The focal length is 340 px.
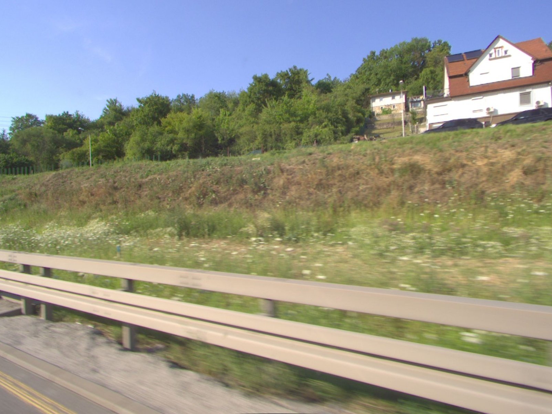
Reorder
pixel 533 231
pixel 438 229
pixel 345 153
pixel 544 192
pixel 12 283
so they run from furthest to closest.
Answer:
pixel 345 153 > pixel 544 192 > pixel 438 229 > pixel 533 231 > pixel 12 283

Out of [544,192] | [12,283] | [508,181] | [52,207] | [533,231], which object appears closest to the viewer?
[12,283]

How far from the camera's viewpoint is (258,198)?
2042 cm

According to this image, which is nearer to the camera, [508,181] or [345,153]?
[508,181]

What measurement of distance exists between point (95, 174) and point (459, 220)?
3018 centimetres

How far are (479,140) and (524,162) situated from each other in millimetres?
4203

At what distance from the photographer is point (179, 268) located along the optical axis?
8233 millimetres

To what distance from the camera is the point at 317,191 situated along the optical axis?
19.6 meters

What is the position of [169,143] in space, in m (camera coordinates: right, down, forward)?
(-14.71, -8.39, 46.71)

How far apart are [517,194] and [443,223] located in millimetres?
3749

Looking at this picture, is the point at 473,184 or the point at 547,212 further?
the point at 473,184

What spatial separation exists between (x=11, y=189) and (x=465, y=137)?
1574 inches

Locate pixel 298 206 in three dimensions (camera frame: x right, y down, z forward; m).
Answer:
(1.22, -0.03, 18.34)

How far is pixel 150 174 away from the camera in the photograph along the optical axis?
2777cm

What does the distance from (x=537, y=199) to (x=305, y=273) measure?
1317 centimetres

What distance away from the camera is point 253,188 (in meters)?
20.9

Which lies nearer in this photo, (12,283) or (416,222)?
(12,283)

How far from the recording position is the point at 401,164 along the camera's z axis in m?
18.8

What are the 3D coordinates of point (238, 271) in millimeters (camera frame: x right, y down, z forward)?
(-726, 1190, 6455)

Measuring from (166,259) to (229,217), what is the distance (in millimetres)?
8763

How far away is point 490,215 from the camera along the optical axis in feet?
47.4

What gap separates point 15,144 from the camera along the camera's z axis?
253 ft

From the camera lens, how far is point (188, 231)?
57.0 ft
